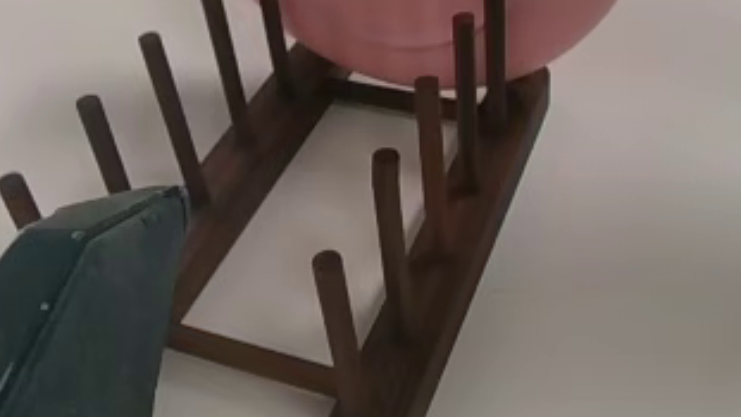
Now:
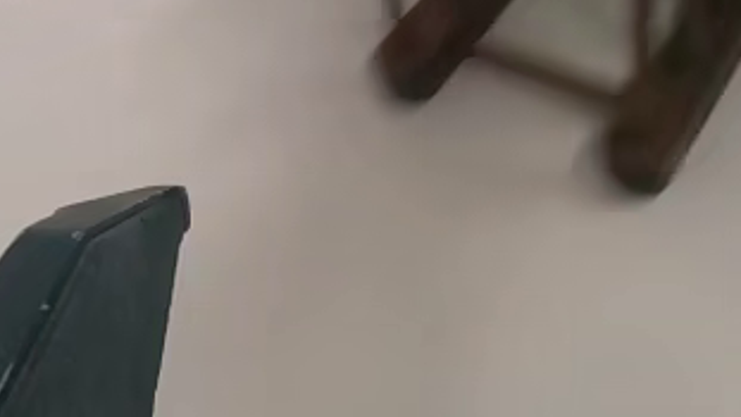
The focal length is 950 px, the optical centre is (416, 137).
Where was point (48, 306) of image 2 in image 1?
on the gripper
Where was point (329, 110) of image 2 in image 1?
out of view
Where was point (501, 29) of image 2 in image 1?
[214, 304]
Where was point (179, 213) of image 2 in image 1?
on the gripper
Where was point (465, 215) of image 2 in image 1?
out of view
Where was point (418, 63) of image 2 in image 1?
hidden
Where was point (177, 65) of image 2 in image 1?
out of view
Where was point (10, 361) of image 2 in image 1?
on the gripper
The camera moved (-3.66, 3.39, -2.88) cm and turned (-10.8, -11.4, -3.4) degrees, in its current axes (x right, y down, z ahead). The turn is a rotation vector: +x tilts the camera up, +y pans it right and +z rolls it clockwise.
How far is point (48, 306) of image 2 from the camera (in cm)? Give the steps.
Same point in image 1: it moves with the camera, so can't triangulate
Estimated depth ~ 7.0 cm
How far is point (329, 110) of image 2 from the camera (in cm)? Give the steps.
Same point in image 1: out of view, so can't triangulate
Estimated depth ~ 35.0 cm
